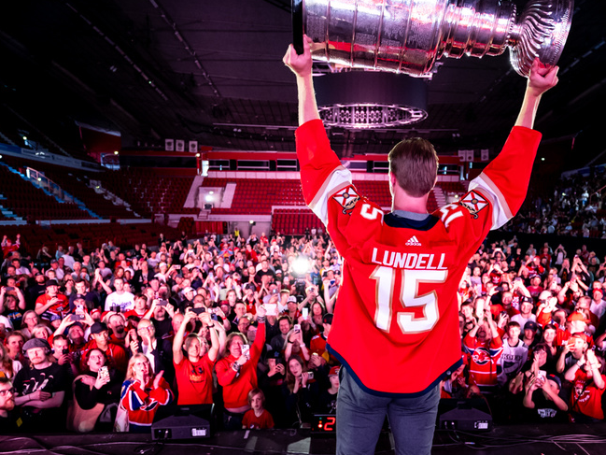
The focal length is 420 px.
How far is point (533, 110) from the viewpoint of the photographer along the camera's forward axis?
1515 mm

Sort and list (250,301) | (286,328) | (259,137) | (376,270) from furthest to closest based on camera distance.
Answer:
(259,137) > (250,301) > (286,328) > (376,270)

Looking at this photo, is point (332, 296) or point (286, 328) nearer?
point (286, 328)

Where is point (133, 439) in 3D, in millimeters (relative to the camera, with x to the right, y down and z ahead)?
(-1033, 1324, 2626)

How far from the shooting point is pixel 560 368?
3426 millimetres

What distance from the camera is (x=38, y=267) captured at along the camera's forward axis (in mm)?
9949

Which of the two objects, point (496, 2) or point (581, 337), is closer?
point (496, 2)

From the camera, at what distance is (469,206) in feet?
4.59

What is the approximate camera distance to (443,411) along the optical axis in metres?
2.48

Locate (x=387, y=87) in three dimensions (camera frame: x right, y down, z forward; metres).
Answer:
(1.48, -2.32, 7.34)

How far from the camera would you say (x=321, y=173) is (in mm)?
1436

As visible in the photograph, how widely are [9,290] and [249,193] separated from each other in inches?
816

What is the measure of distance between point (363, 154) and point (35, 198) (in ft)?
56.0

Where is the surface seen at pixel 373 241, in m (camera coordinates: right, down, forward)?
(0.23, 0.05, 1.32)

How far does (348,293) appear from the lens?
56.2 inches

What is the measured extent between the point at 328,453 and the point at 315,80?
760 centimetres

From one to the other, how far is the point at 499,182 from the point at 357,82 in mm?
6366

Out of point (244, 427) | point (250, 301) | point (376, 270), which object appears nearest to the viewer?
point (376, 270)

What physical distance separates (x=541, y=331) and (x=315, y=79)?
6.13 metres

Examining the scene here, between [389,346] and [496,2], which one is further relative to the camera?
[496,2]

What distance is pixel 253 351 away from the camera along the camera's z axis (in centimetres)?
395

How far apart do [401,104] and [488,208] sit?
6.46 metres

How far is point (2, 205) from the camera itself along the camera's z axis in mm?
17366
